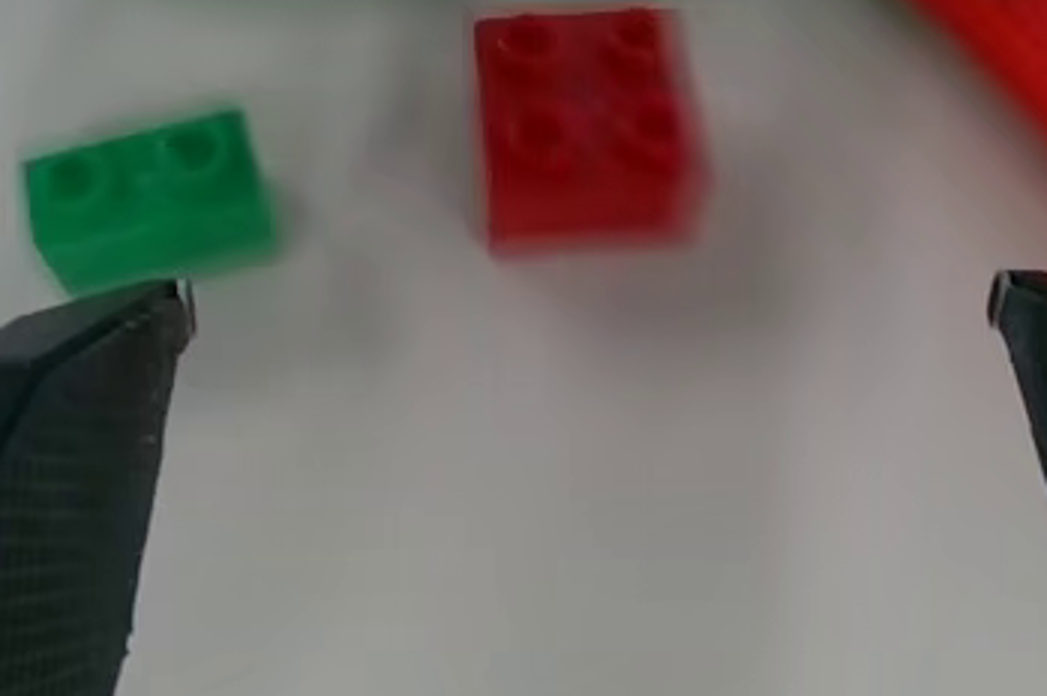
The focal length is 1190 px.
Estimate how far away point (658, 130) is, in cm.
16.9
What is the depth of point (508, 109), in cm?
16.9
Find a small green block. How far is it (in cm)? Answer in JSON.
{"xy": [169, 202], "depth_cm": 16.0}
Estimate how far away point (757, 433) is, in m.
0.170
